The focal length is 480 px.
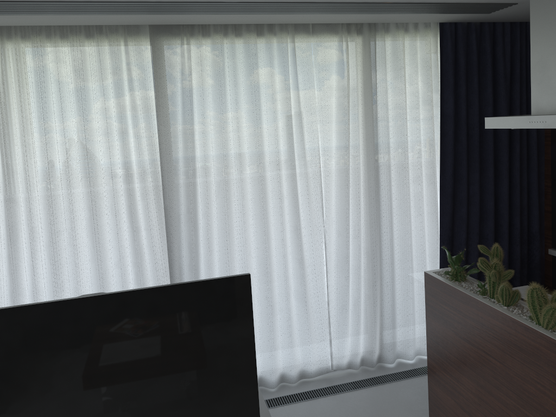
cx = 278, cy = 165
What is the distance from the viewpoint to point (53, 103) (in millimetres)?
3001

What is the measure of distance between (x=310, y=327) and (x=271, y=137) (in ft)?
4.61

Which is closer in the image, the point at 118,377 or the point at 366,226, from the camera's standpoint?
the point at 118,377

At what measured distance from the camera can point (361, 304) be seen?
3.60 meters

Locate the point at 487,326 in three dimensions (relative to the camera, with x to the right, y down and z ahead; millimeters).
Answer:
(1022, 784, 2336)

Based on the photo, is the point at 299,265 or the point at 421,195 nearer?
the point at 299,265

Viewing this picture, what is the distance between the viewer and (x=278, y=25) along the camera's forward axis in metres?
3.25

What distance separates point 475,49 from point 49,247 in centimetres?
328

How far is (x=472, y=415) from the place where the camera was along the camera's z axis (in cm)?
252

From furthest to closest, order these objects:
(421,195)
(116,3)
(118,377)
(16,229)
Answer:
(421,195) → (16,229) → (116,3) → (118,377)

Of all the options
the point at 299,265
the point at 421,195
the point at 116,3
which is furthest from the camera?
the point at 421,195

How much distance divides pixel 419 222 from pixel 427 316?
0.93 m

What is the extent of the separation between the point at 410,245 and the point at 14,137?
111 inches

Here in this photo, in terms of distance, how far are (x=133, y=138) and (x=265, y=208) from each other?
3.26ft

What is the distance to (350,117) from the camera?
11.5 feet

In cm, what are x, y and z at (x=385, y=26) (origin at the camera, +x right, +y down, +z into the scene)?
(78, -101, 350)

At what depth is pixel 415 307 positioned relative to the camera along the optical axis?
12.2 ft

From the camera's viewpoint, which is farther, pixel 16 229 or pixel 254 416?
pixel 16 229

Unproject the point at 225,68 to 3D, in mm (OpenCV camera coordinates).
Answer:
(-355, -654, 3216)

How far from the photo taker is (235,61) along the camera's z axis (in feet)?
10.5

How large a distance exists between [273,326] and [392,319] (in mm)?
929

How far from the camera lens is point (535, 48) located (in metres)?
2.32

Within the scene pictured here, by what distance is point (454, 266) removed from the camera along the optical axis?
267 cm
